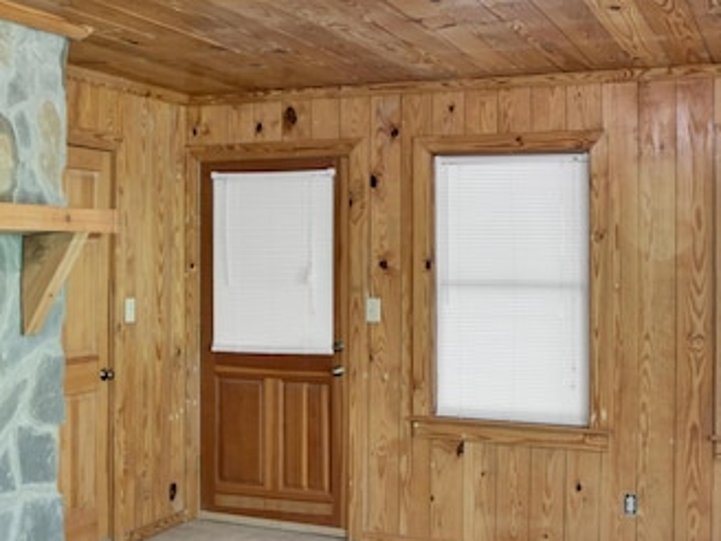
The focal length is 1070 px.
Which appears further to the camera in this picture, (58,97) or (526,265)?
(526,265)

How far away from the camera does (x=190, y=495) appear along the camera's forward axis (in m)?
5.80

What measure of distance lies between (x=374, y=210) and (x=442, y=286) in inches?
20.6

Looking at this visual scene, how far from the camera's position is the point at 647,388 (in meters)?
4.95

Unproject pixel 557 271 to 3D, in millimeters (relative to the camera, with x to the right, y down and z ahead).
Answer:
(926, 6, 5110)

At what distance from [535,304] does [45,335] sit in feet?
7.83

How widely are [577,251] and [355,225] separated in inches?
43.9

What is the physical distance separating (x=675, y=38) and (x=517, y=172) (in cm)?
112

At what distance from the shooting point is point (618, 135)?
5000mm

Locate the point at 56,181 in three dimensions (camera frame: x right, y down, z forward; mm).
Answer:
(-1121, -328, 3876)

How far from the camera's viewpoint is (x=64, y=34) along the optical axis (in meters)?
3.89

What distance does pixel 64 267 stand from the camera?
12.0 ft

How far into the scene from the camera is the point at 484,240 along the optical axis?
5.22 meters

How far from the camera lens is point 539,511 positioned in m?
5.11

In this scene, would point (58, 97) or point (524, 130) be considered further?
point (524, 130)

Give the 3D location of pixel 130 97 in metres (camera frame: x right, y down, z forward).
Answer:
(-1.15, -0.86, 5.28)

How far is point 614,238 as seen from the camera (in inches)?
197

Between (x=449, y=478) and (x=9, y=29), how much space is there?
2.97 meters

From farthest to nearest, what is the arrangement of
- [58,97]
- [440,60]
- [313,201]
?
[313,201]
[440,60]
[58,97]

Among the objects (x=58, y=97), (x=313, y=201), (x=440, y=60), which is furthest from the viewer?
(x=313, y=201)

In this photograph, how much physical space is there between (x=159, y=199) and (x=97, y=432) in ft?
4.17

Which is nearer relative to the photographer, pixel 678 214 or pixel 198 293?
pixel 678 214

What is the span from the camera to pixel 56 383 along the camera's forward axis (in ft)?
12.7
